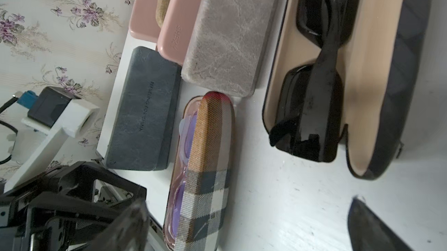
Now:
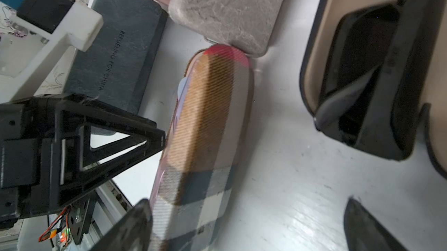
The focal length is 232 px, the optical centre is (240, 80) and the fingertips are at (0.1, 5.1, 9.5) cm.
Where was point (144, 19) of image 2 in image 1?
[167, 71]
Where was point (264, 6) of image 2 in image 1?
[245, 64]
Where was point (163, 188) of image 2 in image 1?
[187, 186]
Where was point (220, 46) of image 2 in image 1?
[212, 93]
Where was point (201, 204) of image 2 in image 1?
[211, 195]
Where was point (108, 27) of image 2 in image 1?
[141, 80]
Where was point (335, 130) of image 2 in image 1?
[282, 145]
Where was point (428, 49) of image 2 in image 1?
[341, 90]
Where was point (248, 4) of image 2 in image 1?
[233, 64]
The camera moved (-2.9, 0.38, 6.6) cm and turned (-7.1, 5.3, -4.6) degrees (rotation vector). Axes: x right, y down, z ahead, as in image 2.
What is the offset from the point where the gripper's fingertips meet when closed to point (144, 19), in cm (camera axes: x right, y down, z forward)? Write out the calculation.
Same point in image 1: (167, 71)
Lens distortion: small, but non-square pixels can throw off triangulation
Depth: about 28.1 cm
Right of the camera: about -11.6 cm
Down from the camera: about -7.0 cm
From the fingertips = (right, down, depth) - fingertips = (-11.6, -7.0, 28.1) - (0.1, 5.1, 9.5) = (-11.7, -12.1, 18.6) cm
Between the fingers? no
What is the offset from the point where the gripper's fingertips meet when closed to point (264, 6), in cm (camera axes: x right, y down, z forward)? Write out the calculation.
Same point in image 1: (245, 64)
Lens distortion: small
With the camera's turn undone = (245, 64) rotated by (7.1, -5.3, 4.6) degrees = (226, 34)
Parallax in x = 226 - 264 = -38 px
Pixels from centre = 226 - 240 = -14 px
Depth = (focal length * move right - pixels from centre * move ahead) / parallax = (232 * (-2.9) - (-14) * 6.6) / (-38) = (-672.8 - (-92.4)) / (-38) = -580.4 / (-38) = 15.3 cm
Right of the camera: about 1.6 cm
Down from the camera: about -4.5 cm
From the fingertips = (right, down, depth) - fingertips = (1.6, -4.5, 15.3) - (0.1, 5.1, 9.5) = (1.5, -9.6, 5.8) cm
Between the fingers? no
